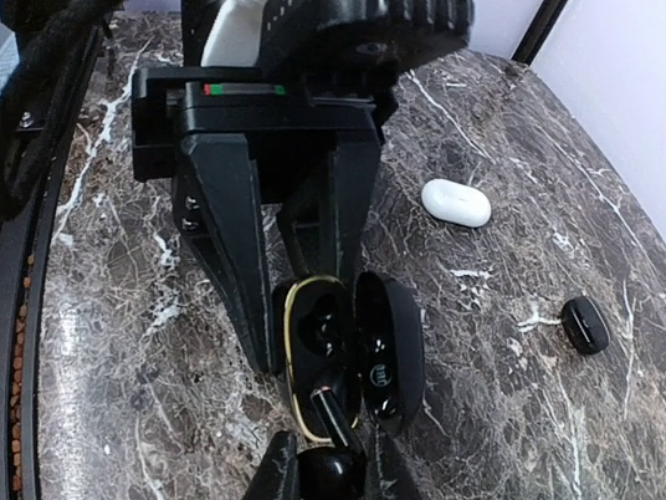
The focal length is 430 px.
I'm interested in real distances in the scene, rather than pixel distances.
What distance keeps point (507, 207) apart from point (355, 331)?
0.330 metres

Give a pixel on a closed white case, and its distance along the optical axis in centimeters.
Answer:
(456, 203), 35.1 centimeters

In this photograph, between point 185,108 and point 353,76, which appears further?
point 185,108

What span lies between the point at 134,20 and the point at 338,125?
455mm

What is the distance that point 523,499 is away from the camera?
23.4 centimetres

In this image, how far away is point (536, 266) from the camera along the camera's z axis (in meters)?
0.366

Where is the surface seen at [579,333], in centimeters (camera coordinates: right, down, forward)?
(20.6, 7.2, 31.2)

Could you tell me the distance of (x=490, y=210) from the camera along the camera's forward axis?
0.363 metres

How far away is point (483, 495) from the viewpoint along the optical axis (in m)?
0.230

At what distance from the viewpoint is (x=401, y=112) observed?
0.453 metres

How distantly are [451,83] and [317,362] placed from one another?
51.4 centimetres

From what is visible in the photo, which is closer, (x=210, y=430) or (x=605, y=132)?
(x=210, y=430)

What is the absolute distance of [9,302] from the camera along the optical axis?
21.7cm

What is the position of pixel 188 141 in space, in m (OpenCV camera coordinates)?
(-0.044, -0.033, 0.121)

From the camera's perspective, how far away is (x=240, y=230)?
0.128 metres

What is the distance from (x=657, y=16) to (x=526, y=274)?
1.652ft

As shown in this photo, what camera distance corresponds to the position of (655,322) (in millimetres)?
373

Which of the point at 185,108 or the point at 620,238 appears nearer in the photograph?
the point at 185,108
